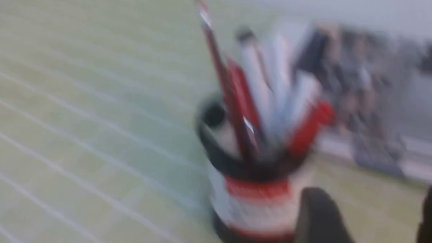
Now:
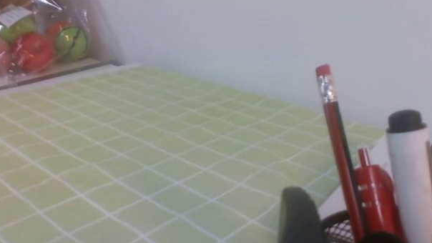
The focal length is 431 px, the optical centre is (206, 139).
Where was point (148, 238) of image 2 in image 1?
[116, 126]
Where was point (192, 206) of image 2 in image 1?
[145, 100]
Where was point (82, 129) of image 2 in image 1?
[46, 45]
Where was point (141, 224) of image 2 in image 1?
[109, 117]
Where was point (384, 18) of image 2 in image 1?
out of view
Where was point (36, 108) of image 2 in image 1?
[0, 29]
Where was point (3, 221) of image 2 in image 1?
[8, 127]
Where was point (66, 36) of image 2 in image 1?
out of view
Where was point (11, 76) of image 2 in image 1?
out of view
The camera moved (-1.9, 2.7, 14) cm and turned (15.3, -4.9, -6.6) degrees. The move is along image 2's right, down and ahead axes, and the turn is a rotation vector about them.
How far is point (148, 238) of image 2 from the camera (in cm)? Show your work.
Same point in image 1: (116, 126)
Lens distortion: small
Corrected for the turn = (116, 126) rotated by (-15.3, 4.9, 6.6) degrees = (148, 234)
Shift in y = 234 - 238 = -4 px, too small to triangulate
Depth ≈ 34.2 cm
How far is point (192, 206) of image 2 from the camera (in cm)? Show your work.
Same point in image 1: (145, 100)
Lens distortion: small
Corrected for the turn = (145, 100) rotated by (-15.3, 4.9, 6.6) degrees = (180, 211)
Shift in x = 180 - 192 = -12 px
Pixels from centre = 180 - 206 = -26 px
Depth = (focal length * move right - pixels from centre * move ahead) / shift = (431 * (-1.9) - (-26) * 14) / (-12) = (-818.9 - (-364)) / (-12) = -454.9 / (-12) = 37.9 cm
